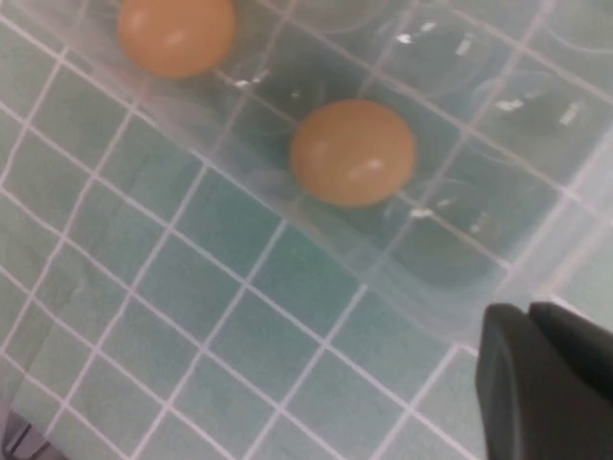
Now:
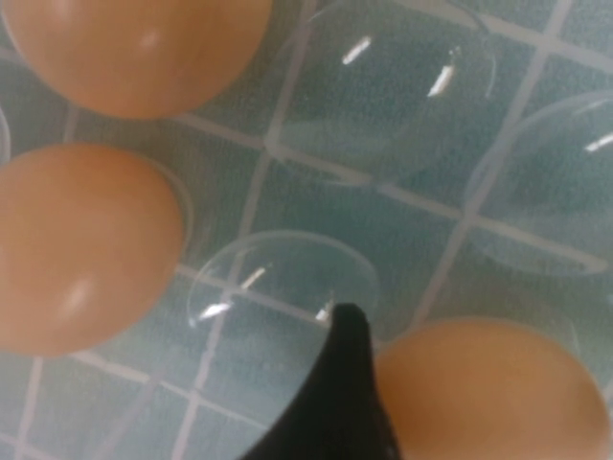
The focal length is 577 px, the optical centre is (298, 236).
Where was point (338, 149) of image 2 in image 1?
[328, 24]
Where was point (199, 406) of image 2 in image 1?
[211, 166]
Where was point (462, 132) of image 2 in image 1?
[387, 26]
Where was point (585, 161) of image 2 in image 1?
[440, 50]
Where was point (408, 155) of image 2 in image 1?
[360, 33]
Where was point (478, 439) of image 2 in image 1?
[350, 127]
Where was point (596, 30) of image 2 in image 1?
out of view
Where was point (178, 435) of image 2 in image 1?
[193, 184]
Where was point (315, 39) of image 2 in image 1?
out of view
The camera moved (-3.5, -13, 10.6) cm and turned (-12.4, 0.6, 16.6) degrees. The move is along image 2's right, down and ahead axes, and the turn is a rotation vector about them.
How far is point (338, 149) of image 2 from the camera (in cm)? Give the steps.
Match in image 1: (328, 24)
Lens distortion: small
Corrected for the turn = (328, 24) rotated by (12.4, -0.6, -16.6) degrees = (237, -130)
Parallax in y = -130 − 149 = -279 px
Pixels from centre = -130 − 236 = -366 px
Depth = (focal length × move down − pixels from centre × move ahead) ÷ parallax = (577 × (-13) − (-366) × 10.6) ÷ (-279) = (-7501 − (-3879.6)) ÷ (-279) = -3621.4 ÷ (-279) = 13.0 cm
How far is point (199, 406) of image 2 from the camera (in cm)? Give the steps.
Match in image 1: (211, 166)
Lens distortion: small
Corrected for the turn = (211, 166) rotated by (12.4, -0.6, -16.6) degrees = (165, 66)
Parallax in y = 66 − 406 = -340 px
Pixels from centre = 66 − 236 = -170 px
Depth = (focal length × move down − pixels from centre × move ahead) ÷ parallax = (577 × (-13) − (-170) × 10.6) ÷ (-340) = (-7501 − (-1802)) ÷ (-340) = -5699 ÷ (-340) = 16.8 cm
